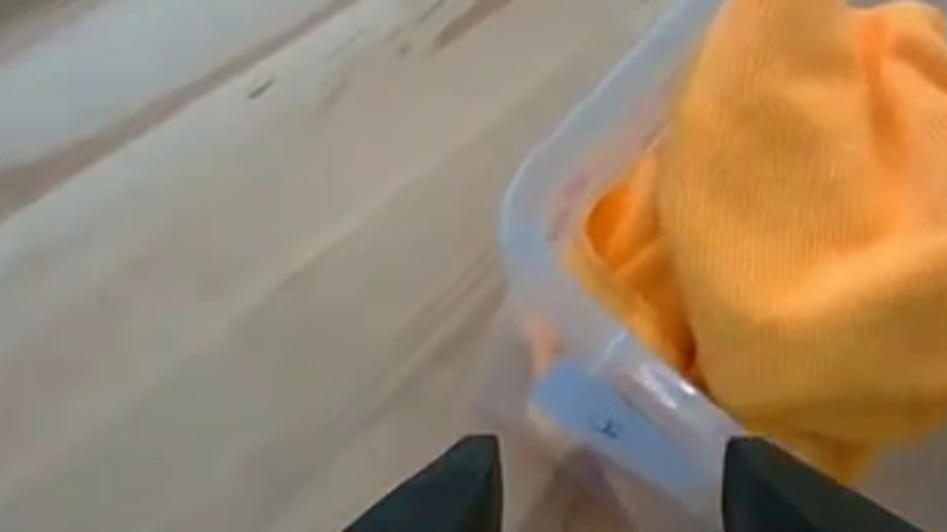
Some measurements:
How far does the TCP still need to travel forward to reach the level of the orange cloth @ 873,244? 14.9 centimetres
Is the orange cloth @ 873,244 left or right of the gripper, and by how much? right: 8.5 centimetres
